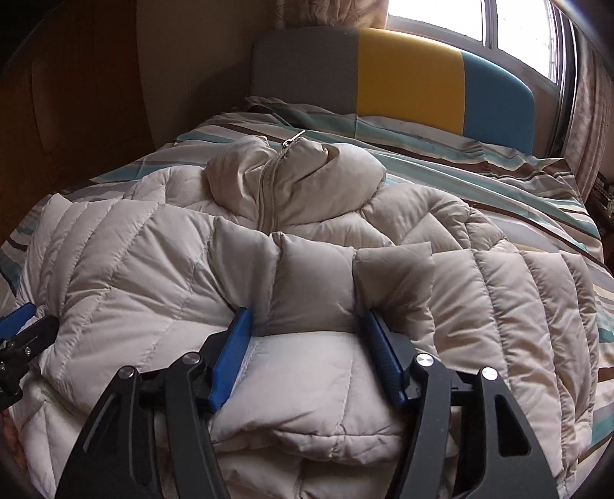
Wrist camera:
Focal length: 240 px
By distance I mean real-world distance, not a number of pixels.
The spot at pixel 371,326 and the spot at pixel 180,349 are 0.082 metres apart.
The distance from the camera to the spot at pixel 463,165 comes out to 0.548 metres.
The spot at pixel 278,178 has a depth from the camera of 0.158 metres.
